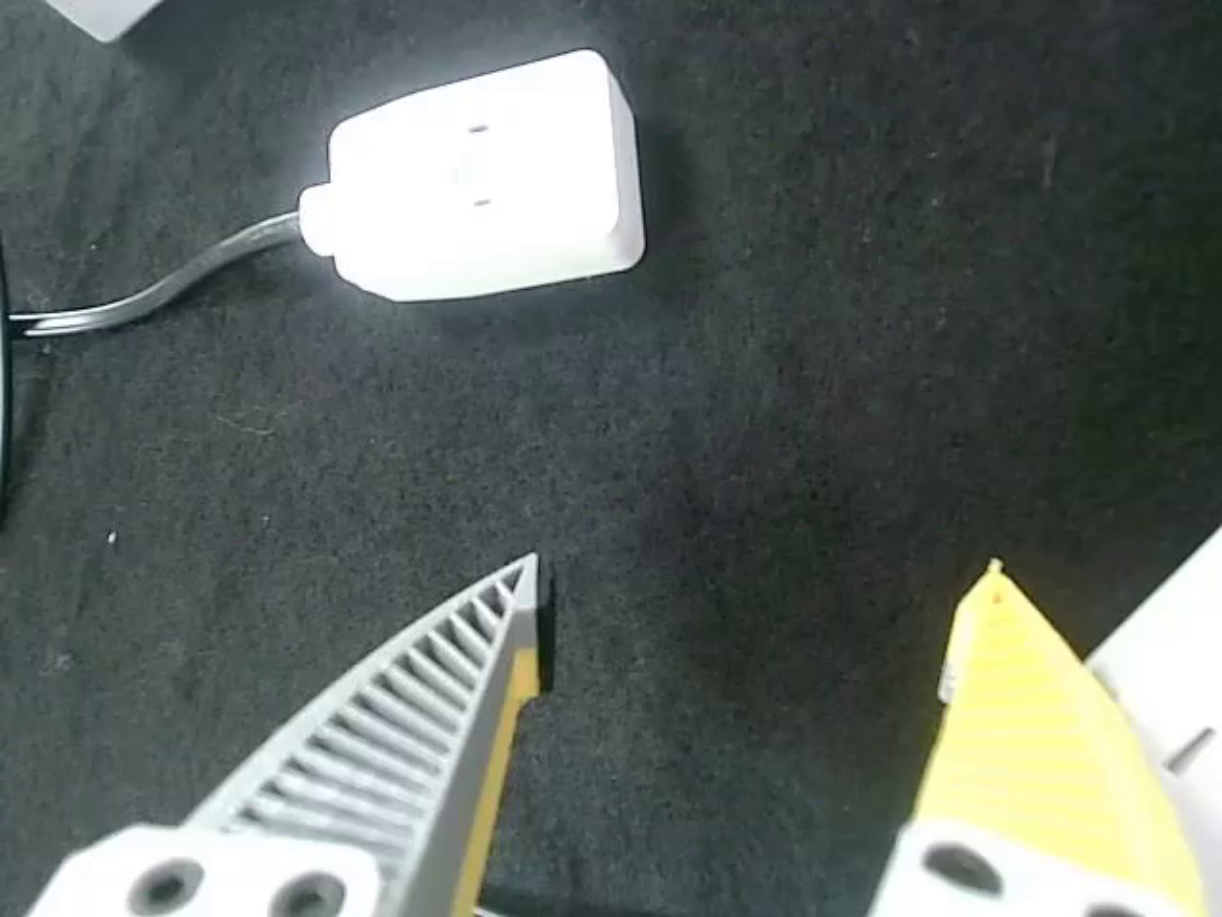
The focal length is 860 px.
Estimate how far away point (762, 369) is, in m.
0.121
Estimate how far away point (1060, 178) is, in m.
0.111
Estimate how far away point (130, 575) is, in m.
0.154
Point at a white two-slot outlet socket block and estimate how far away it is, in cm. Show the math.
Pixel: (476, 182)
Edge pixels: (299, 216), (637, 153)
Span in the image = sqrt((637 - 299)**2 + (216 - 153)**2) = 344 px
Real span ~ 5.1 cm
Depth = focal length * real span / span in the image = 860 * 5.1 / 344 = 12.8 cm
